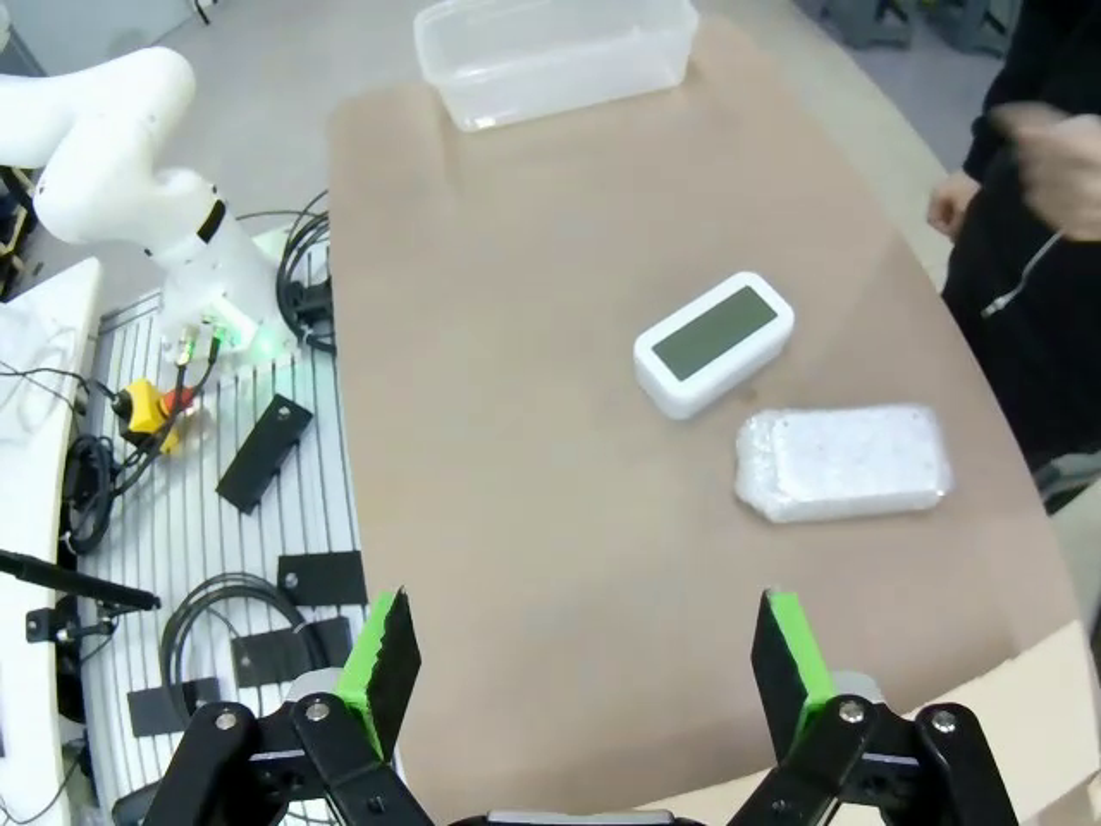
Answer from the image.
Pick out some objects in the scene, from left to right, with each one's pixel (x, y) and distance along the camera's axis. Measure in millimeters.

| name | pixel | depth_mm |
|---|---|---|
| black rectangular plate | [152, 711] | 596 |
| black rectangular plate | [276, 656] | 612 |
| black rectangular plate | [281, 425] | 720 |
| black rectangular plate | [331, 579] | 643 |
| clear plastic container | [491, 62] | 766 |
| white digital timer | [690, 358] | 492 |
| bubble wrapped package | [793, 465] | 439 |

